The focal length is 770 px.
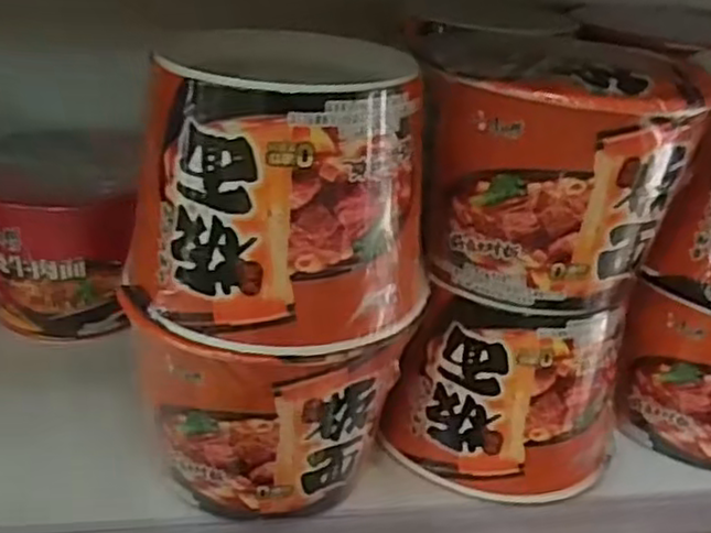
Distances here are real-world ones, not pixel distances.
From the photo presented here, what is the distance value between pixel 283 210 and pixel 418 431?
178mm

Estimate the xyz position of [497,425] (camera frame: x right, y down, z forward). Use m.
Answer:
(0.073, 0.082, 0.398)

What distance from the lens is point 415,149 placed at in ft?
1.07

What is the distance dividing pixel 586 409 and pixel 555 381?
0.03 metres

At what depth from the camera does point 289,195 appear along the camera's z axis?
29.4 centimetres

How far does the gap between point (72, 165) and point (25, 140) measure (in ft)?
0.16

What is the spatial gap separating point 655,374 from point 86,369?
0.35 meters

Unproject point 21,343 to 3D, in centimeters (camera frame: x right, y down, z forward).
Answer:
(-21.7, 5.0, 48.7)

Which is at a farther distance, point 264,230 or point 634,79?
point 634,79

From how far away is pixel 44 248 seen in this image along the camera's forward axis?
1.489 ft

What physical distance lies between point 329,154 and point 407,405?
18.3cm

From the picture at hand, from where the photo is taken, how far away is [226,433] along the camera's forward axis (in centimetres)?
34.4

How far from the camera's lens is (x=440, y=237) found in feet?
1.27

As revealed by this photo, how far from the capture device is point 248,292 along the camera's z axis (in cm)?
30.8

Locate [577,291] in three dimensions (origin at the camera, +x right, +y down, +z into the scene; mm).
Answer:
(105, 12, 369)

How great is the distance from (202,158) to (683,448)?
327 millimetres

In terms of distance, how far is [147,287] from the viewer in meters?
0.33

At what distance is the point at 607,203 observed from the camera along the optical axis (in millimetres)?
344

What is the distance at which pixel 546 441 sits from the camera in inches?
15.85

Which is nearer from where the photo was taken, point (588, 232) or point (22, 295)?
point (588, 232)

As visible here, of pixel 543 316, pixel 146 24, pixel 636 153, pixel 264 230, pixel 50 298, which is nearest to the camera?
pixel 264 230

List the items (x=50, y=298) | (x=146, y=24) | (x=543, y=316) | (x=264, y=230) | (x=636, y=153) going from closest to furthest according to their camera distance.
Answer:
(x=264, y=230)
(x=636, y=153)
(x=543, y=316)
(x=50, y=298)
(x=146, y=24)

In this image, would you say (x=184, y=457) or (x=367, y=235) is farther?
(x=184, y=457)
